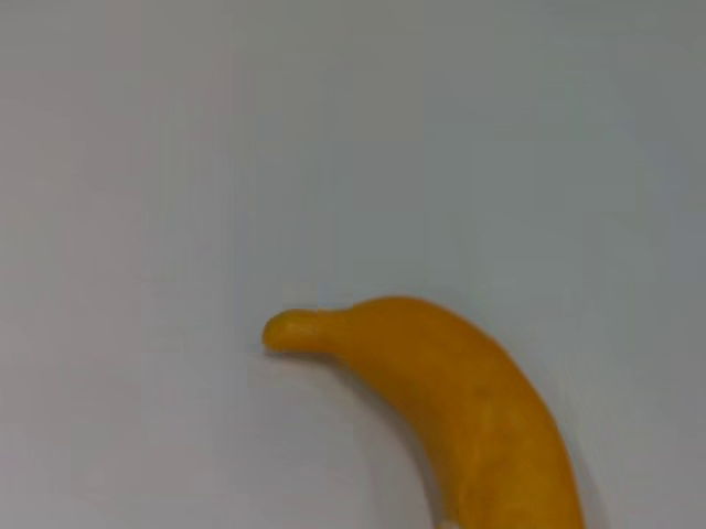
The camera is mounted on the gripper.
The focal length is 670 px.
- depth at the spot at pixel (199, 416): 228 millimeters
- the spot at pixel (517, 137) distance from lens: 336 millimeters
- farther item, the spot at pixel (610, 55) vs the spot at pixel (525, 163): The spot at pixel (610, 55)
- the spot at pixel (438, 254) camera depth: 281 millimeters
